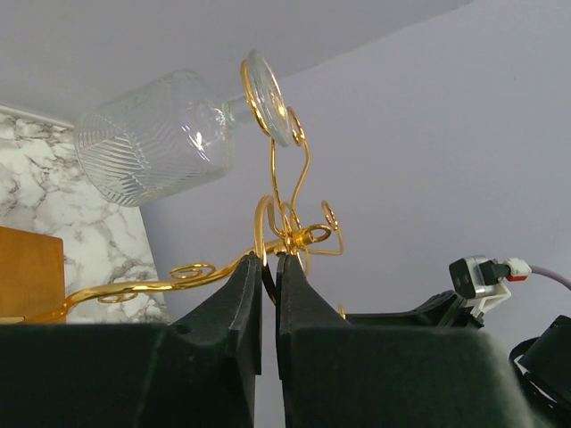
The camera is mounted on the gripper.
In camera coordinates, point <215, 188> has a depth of 24.5 in.
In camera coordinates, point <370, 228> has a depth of 21.8 in.
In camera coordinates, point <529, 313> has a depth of 19.5 in.
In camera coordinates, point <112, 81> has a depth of 17.8 in.
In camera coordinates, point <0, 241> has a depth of 13.9 in.
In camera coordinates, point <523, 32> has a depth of 18.9 in.
